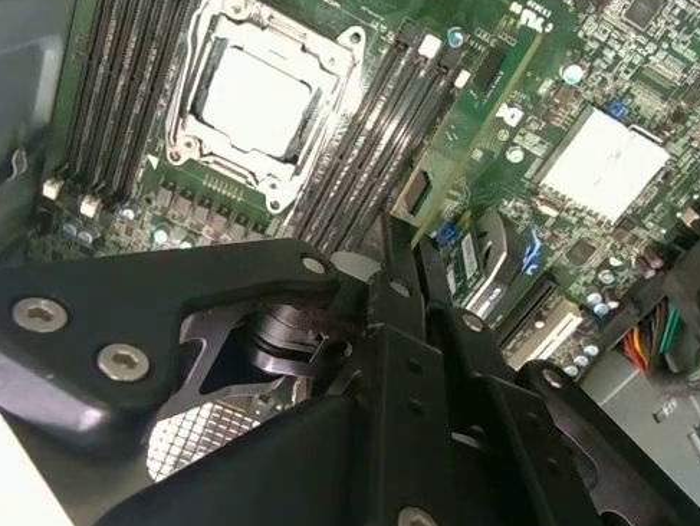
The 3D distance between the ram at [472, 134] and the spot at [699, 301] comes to 12.7 cm.
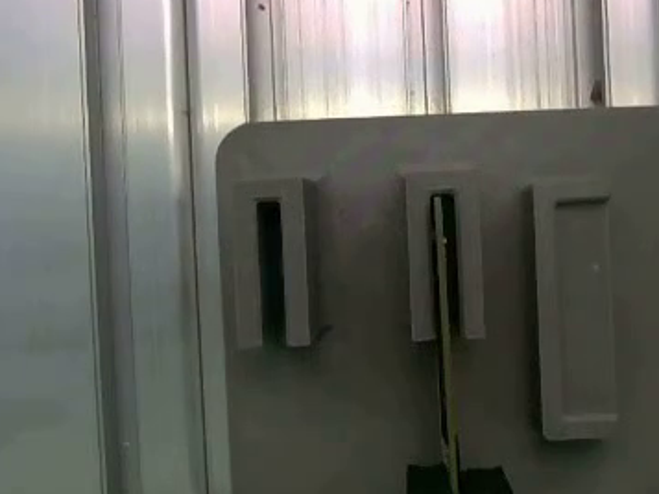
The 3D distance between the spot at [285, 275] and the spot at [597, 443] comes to 8.5 cm.
